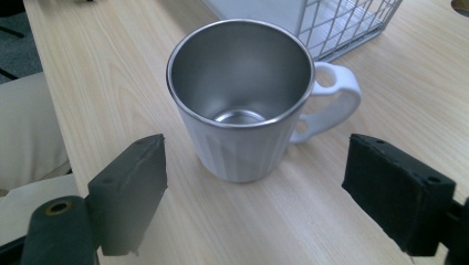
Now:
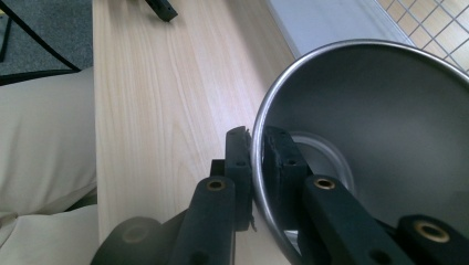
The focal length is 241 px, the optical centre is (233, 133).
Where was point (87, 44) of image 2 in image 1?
hidden
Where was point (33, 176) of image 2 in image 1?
[15, 158]
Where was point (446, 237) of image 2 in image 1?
on the gripper
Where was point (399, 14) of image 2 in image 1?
out of view
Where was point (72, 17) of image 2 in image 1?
[30, 60]
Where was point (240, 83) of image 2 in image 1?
[158, 26]
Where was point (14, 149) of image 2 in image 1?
out of view
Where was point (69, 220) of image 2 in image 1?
[54, 180]
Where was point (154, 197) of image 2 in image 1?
[103, 113]
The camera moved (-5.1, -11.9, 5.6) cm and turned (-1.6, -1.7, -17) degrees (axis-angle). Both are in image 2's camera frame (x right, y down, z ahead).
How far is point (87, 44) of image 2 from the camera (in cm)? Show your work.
Same point in image 1: hidden, so can't triangulate
Depth by eye: about 116.7 cm
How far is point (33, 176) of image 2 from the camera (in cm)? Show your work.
Same point in image 1: (15, 158)
Lens distortion: small
Corrected for the turn = (15, 158) rotated by (1.6, 1.7, 17) degrees = (30, 89)
Shift in y = 89 - 176 = -87 px
Pixels from centre = 89 - 133 = -44 px
Depth = (focal length * move down - pixels from centre * move ahead) / shift = (241 * (-11.9) - (-44) * 5.6) / (-87) = (-2867.9 - (-246.4)) / (-87) = -2621.5 / (-87) = 30.1 cm
